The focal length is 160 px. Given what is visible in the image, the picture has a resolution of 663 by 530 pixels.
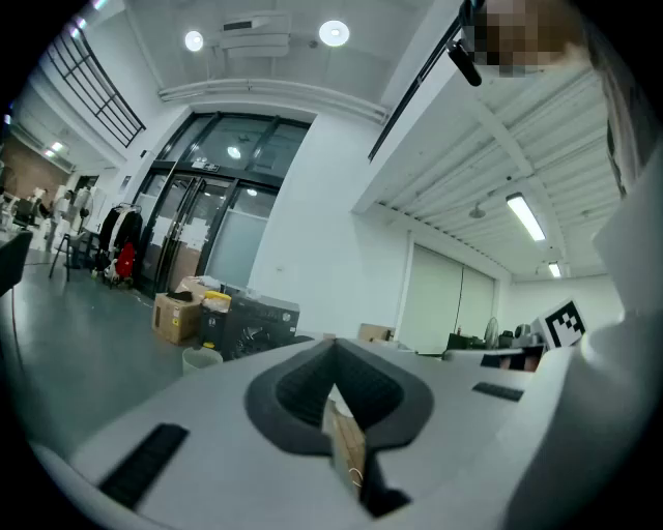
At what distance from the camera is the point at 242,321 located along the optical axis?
1.131 metres

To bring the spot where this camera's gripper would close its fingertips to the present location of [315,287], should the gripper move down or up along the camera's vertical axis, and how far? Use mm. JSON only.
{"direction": "down", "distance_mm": 296}

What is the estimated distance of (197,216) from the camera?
2268 millimetres

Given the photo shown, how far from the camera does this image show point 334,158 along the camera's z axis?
2.549 metres

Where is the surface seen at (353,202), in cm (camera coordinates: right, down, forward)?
(33.2, -95.9, 237.9)

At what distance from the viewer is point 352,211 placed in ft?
8.071

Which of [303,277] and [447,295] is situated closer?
[303,277]

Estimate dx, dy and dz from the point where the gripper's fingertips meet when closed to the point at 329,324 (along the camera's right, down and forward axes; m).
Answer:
(-0.050, 0.836, 2.040)

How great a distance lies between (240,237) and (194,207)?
122.4cm

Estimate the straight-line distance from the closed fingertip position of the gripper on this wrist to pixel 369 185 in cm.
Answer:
201.9

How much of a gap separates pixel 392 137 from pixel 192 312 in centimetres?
294.9

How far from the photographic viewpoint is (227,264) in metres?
2.294

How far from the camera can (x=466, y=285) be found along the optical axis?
9.887ft

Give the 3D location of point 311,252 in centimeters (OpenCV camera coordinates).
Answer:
(-31.1, -15.3, 223.9)

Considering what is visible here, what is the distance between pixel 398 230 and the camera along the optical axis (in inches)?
102.70

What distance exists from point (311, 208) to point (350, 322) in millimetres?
1825

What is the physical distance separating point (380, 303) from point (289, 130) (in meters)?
4.259

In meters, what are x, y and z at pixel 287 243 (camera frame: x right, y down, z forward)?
(-0.651, -0.271, 2.187)

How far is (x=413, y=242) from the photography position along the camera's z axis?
263.4 cm

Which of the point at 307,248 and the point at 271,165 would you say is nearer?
the point at 307,248

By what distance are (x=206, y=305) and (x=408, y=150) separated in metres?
2.643

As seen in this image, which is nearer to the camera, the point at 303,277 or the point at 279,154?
the point at 303,277

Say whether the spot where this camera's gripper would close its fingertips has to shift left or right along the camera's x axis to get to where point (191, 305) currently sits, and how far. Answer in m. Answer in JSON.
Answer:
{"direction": "left", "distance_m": 1.657}

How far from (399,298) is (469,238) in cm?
199.3

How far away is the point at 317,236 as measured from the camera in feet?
7.505
